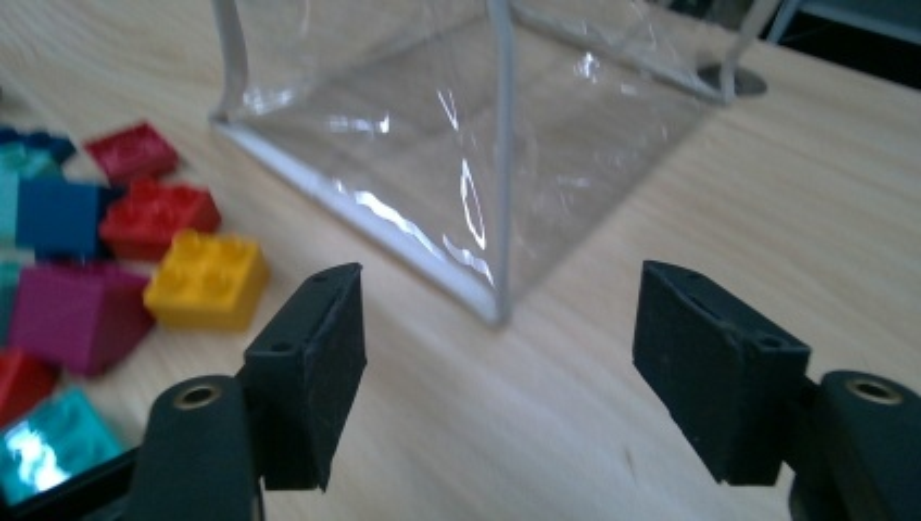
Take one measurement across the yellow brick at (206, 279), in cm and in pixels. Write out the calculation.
Physical size ≈ 3.6 cm
Edges: (199, 329), (214, 235)
Size in the image = √((214 - 199)² + (329 - 235)²) = 95 px
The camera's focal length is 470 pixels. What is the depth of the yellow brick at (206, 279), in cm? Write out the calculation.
Distance = focal length · physical size / size in the image = 470 · 3.6 / 95 = 17.8 cm
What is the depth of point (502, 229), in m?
0.22
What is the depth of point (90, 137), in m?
0.25
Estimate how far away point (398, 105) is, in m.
0.29
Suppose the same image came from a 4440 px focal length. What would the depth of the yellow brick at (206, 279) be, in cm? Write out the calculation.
Distance = focal length · physical size / size in the image = 4440 · 3.6 / 95 = 168.3 cm
